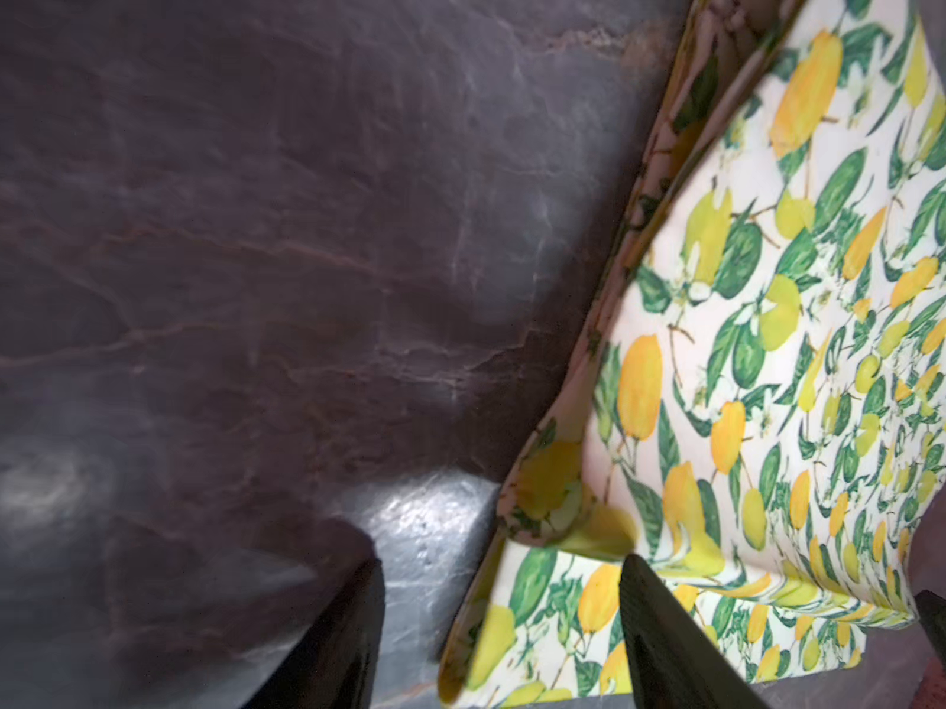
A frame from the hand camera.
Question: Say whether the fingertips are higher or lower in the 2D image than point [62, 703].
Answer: higher

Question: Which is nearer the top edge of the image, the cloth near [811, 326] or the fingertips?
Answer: the cloth near [811, 326]

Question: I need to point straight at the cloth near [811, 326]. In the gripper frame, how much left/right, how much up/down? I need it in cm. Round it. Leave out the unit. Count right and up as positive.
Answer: 11, 3

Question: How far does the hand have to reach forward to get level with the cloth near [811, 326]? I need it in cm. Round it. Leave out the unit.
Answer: 7

